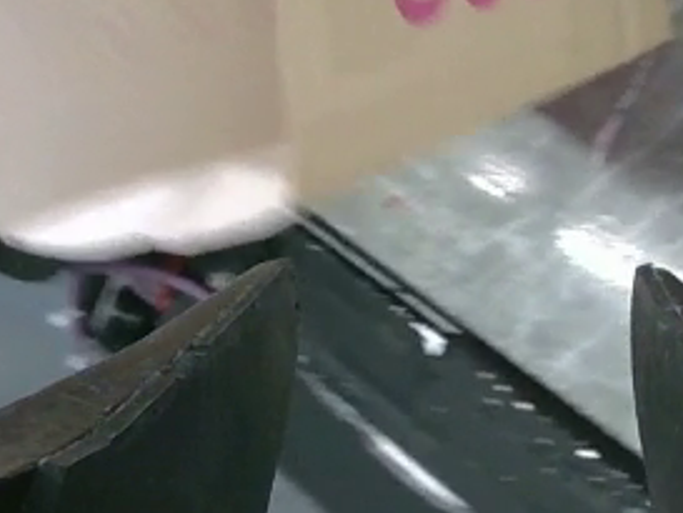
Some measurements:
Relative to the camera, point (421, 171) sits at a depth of 50.5 cm.
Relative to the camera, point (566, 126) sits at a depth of 45.1 cm.
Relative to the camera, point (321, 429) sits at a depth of 54.2 cm.
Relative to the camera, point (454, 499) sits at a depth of 48.8 cm.
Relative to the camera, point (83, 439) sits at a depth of 8.7 cm.
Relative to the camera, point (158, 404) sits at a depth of 9.7 cm.
